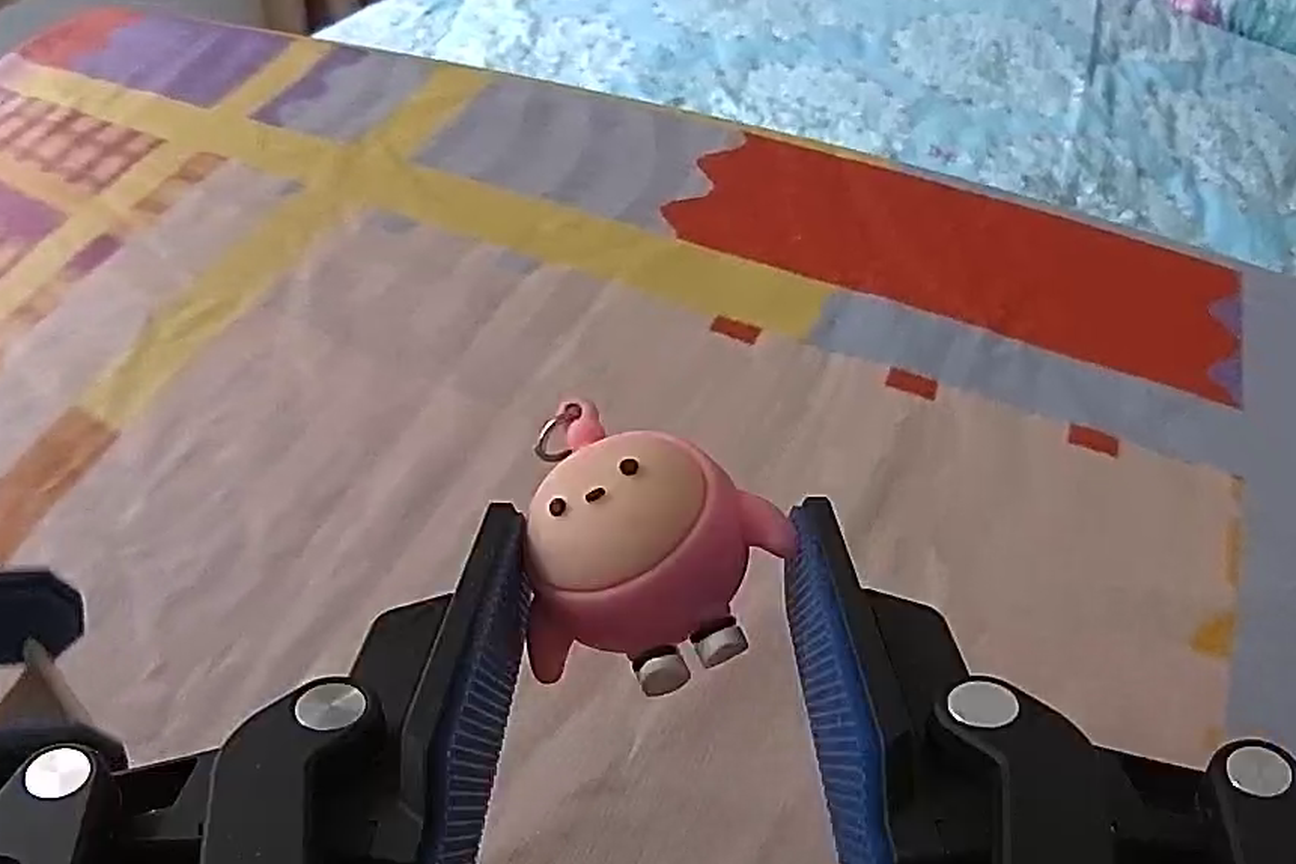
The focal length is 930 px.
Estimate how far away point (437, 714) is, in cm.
7.7
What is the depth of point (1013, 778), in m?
0.067
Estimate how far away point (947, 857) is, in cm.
6.4
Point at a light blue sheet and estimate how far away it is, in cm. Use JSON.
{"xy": [979, 39], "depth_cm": 99.0}
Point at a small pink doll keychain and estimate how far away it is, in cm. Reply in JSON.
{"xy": [625, 559], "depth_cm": 10.3}
